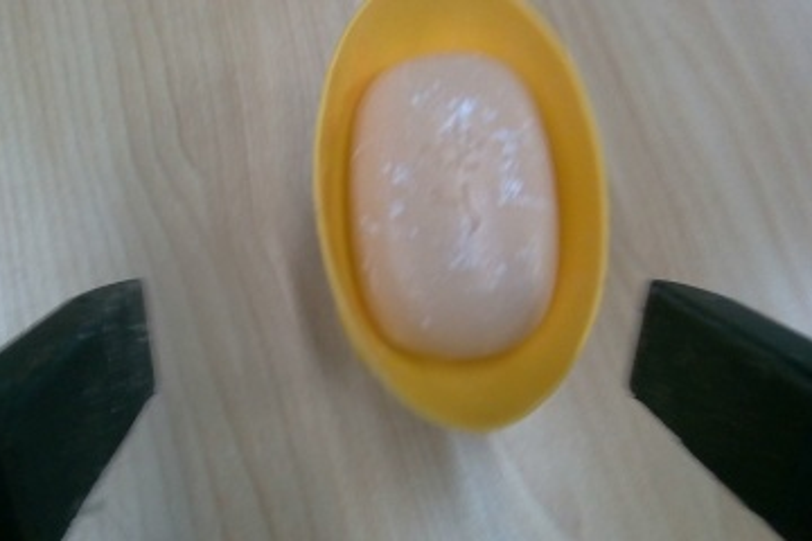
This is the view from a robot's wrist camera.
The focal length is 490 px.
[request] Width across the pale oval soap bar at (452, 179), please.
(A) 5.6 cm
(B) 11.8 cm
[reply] A
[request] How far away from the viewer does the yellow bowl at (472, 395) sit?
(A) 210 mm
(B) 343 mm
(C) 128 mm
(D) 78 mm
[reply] C
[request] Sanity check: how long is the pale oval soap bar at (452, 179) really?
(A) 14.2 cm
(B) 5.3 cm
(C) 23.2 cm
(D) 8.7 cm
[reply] D
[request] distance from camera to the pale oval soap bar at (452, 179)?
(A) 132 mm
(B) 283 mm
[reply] A
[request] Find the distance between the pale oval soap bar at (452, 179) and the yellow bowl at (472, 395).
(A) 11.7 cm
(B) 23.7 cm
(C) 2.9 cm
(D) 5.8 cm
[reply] D
